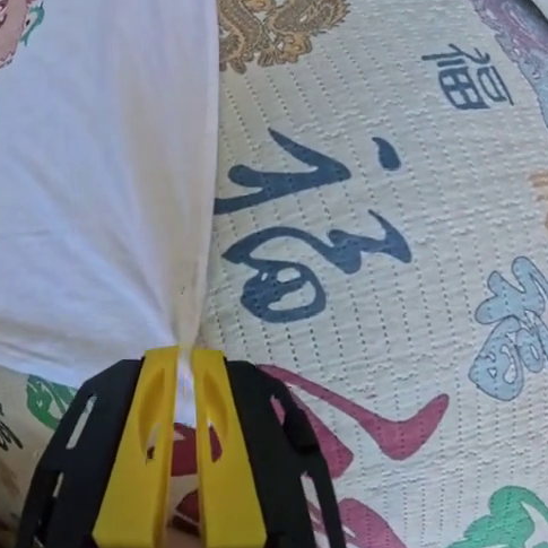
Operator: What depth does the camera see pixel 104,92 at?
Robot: 209 mm
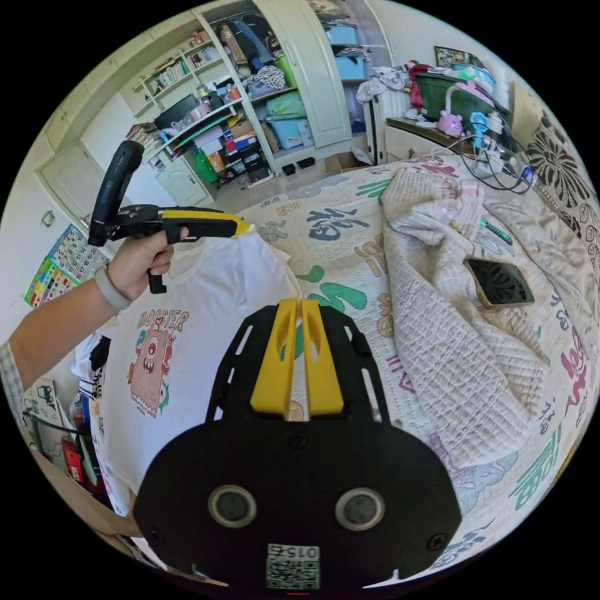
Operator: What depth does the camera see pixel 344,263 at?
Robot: 255 mm
